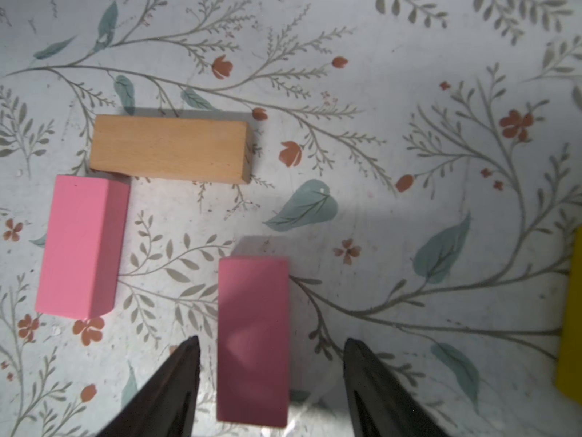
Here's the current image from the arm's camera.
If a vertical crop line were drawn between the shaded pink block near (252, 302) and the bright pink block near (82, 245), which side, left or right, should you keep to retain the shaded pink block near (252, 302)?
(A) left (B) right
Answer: (B) right
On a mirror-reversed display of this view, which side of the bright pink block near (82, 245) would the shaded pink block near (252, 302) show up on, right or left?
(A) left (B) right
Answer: (A) left
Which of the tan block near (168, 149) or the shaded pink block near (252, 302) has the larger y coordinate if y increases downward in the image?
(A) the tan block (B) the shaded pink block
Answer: (B) the shaded pink block
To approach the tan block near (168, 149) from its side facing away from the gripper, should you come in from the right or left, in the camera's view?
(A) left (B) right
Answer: (A) left
